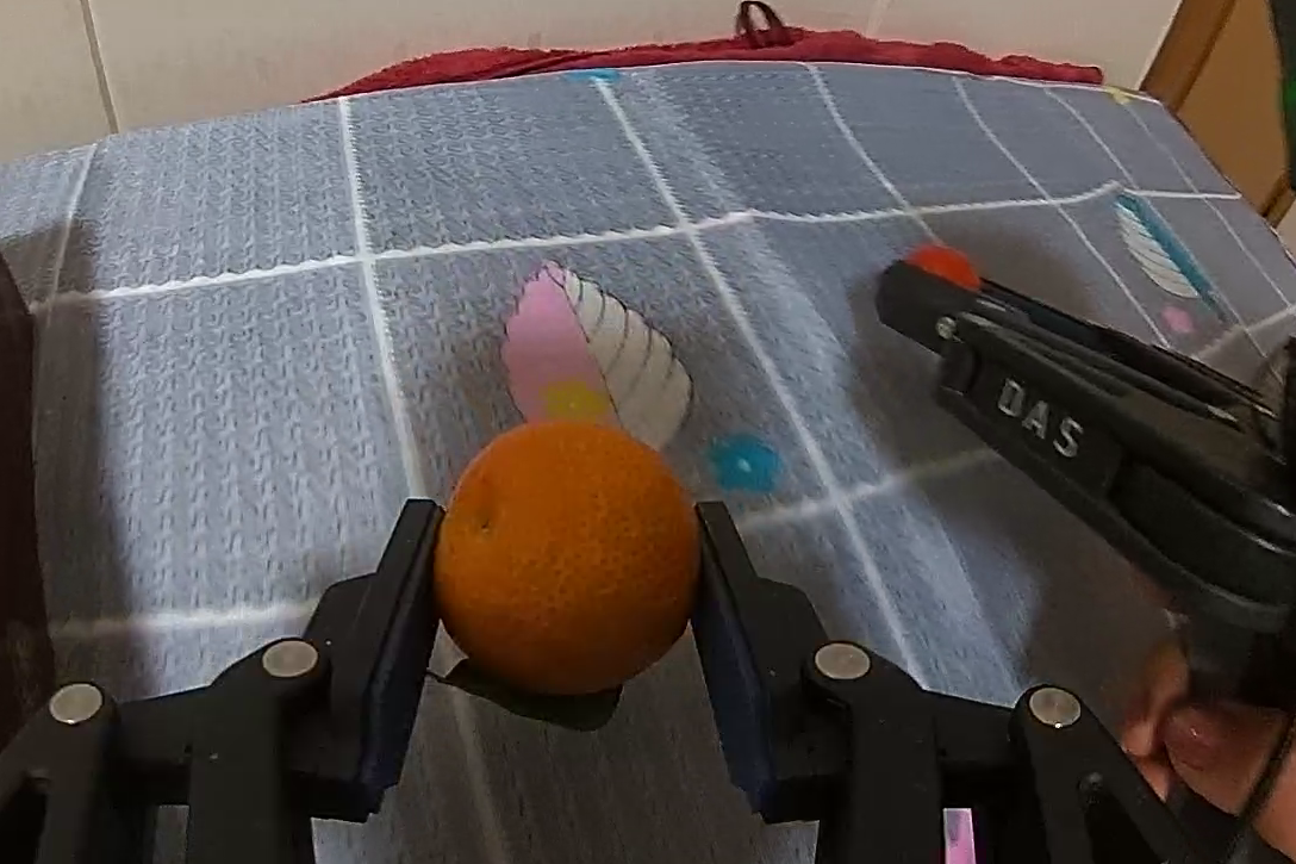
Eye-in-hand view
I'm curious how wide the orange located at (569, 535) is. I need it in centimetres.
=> 3.8 centimetres
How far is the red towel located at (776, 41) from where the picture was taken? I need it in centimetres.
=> 33.8 centimetres
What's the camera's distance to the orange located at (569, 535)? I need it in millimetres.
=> 95 millimetres
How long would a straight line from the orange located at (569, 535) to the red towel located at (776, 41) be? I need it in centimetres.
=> 31.6 centimetres
